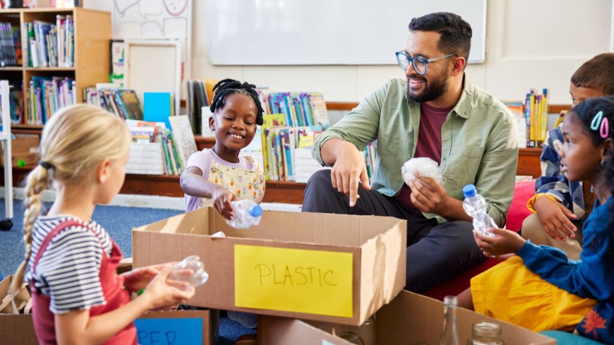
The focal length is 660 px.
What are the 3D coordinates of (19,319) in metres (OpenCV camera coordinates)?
(-0.67, 0.34, 1.55)

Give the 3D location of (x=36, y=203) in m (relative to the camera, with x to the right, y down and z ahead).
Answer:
(-0.50, 0.06, 1.22)

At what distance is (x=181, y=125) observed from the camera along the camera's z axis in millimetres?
4273

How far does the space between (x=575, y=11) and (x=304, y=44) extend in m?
1.62

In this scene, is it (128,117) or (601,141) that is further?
(128,117)

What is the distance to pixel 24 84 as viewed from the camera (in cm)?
465

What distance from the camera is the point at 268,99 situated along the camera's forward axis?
13.7ft

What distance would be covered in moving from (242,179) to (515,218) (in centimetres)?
102

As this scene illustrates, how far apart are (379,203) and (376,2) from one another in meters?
2.22

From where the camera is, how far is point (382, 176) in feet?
7.45

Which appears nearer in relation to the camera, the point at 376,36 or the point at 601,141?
the point at 601,141

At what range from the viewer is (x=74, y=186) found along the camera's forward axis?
124 cm

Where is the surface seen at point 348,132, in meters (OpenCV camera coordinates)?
(0.14, -0.14, 2.27)

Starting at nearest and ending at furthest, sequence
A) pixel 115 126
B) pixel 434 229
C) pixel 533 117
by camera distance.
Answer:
pixel 115 126, pixel 434 229, pixel 533 117

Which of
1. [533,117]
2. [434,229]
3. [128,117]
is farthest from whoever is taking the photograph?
[128,117]

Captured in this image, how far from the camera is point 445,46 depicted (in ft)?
7.37

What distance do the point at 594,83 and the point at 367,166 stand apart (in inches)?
78.8

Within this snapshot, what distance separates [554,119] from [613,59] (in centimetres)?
178

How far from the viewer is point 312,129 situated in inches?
161

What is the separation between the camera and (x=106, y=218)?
159 inches

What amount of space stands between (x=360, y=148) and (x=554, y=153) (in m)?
0.64

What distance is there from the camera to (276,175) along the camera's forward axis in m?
4.16

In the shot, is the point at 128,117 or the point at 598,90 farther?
the point at 128,117
